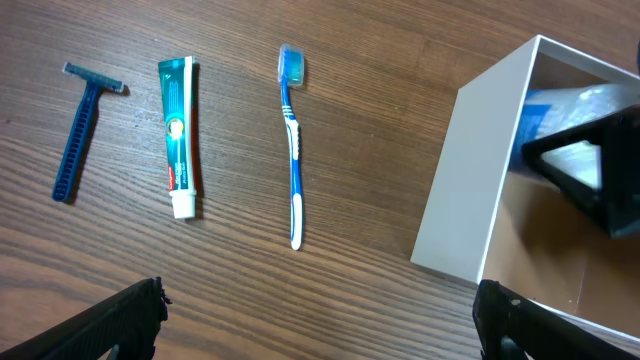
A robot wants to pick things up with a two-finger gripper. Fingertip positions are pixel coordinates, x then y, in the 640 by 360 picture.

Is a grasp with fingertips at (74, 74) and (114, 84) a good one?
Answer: No

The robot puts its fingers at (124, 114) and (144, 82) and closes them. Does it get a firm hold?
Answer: No

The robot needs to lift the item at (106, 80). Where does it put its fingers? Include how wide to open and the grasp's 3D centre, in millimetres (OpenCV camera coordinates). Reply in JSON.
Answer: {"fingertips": [[89, 96], [103, 64]], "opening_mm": 31, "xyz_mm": [-197, -89, 284]}

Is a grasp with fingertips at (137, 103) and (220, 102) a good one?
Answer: Yes

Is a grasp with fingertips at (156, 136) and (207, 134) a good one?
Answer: Yes

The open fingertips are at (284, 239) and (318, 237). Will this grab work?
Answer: No

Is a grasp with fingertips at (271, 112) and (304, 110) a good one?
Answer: Yes

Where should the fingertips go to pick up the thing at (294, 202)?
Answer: [[277, 145], [309, 146]]

